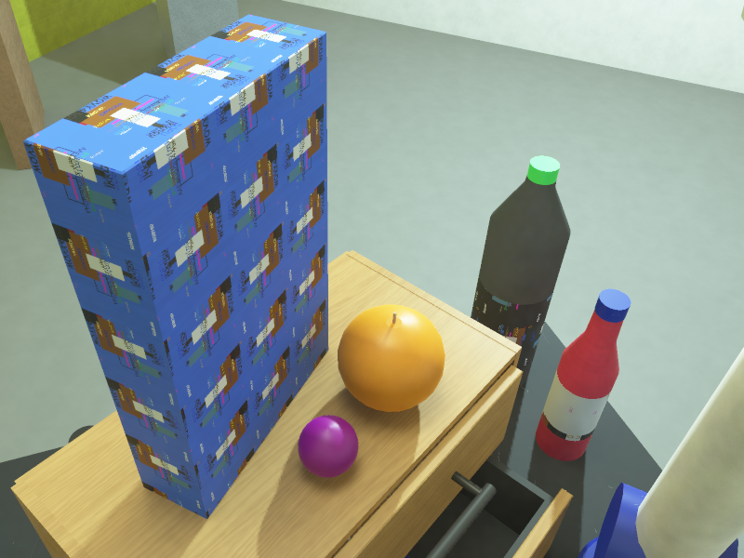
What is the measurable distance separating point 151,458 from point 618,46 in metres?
3.637

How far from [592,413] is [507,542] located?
164 mm

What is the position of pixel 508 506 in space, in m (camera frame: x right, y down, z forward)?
(0.139, 0.232, 0.676)

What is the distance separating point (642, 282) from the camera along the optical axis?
2.237 metres

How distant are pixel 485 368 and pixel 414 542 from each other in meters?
0.157

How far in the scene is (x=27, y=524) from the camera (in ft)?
2.264

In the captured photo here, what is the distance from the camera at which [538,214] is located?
68.3cm

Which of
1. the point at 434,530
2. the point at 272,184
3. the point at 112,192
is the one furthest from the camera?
the point at 434,530

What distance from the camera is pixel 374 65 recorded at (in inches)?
136.10

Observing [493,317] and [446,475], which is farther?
[493,317]

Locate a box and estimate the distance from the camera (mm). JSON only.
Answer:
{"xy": [200, 245], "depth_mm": 337}

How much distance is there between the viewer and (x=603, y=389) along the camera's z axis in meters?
0.688

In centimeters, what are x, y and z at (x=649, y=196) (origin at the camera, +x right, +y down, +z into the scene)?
(110.3, -32.7, 263.0)

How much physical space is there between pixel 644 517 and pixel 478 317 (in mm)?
311

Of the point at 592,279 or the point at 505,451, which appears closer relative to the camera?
the point at 505,451

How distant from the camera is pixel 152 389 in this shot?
37.0 cm

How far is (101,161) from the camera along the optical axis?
10.77 inches

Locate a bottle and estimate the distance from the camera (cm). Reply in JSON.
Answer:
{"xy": [583, 381], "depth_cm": 68.4}

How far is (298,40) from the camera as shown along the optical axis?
376mm
